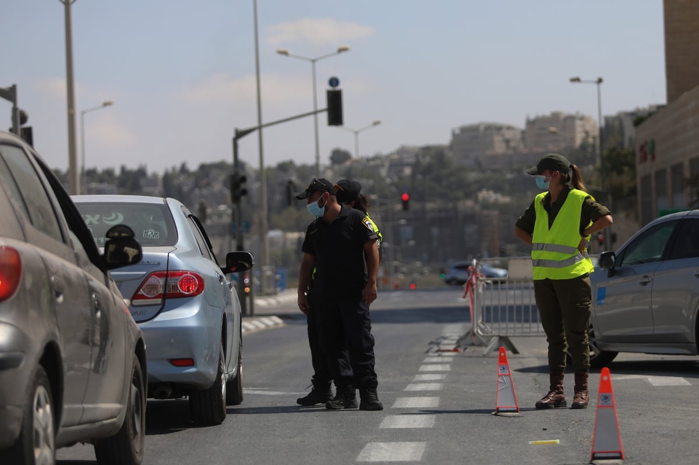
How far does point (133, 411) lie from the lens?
21.3ft

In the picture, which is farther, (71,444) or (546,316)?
(546,316)

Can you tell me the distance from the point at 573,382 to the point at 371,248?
10.7 ft

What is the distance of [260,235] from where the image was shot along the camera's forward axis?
50.6 meters

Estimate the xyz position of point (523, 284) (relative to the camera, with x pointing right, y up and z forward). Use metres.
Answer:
(2.56, -0.76, 18.19)

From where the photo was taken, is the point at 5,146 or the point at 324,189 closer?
the point at 5,146

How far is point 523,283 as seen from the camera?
18.2 m

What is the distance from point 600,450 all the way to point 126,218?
3906 millimetres

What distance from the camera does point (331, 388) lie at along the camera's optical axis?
38.2 ft

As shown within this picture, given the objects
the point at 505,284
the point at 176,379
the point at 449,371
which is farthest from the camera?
the point at 505,284

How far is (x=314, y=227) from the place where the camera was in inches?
390

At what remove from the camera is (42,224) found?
5023 mm

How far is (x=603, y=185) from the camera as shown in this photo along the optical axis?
3041 inches

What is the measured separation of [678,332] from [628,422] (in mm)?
4156

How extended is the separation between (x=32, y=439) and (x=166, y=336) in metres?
3.72

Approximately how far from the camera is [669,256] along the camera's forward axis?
12.8m

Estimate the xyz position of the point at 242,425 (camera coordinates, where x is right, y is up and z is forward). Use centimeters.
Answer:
(-77, -138, 888)

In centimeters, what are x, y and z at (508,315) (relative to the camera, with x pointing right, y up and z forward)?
(240, -126, 1864)

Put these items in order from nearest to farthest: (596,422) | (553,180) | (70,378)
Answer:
(70,378), (596,422), (553,180)

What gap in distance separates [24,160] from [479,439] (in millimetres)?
3742

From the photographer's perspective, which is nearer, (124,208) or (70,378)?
(70,378)

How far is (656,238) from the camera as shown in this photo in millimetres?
13023

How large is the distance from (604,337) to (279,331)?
14.2 meters
